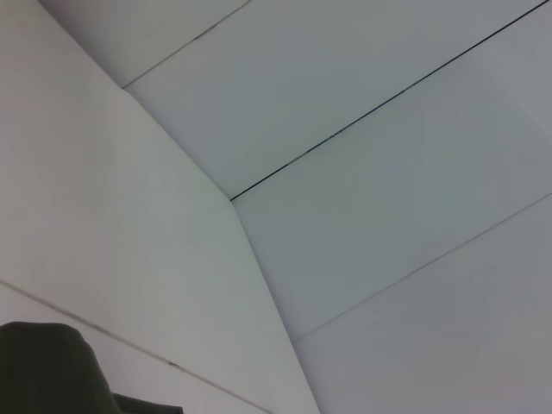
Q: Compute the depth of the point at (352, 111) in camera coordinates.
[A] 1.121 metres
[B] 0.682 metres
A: [A]
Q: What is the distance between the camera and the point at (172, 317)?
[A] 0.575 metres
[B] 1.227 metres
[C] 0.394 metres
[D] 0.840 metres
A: [A]
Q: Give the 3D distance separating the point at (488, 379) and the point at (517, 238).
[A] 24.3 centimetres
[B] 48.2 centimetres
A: [A]
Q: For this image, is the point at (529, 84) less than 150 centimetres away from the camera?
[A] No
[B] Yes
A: [B]
